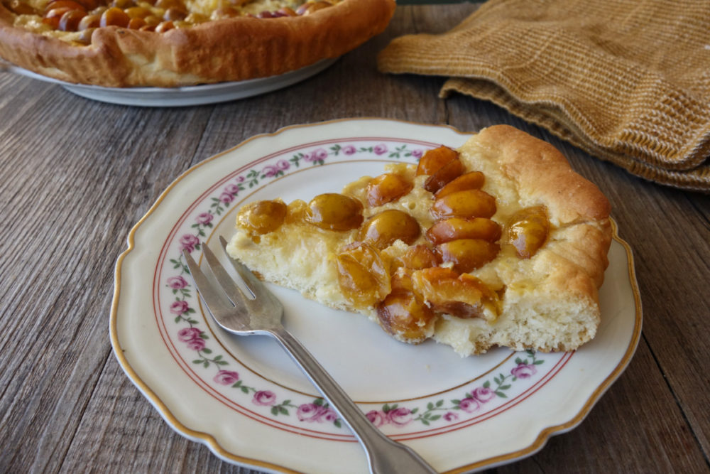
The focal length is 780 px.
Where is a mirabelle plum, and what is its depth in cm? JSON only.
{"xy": [455, 293], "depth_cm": 26.2}
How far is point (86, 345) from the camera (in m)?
0.282
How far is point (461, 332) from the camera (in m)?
0.269
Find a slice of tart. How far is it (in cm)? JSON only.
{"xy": [449, 245], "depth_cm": 27.7}
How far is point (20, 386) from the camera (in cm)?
26.8
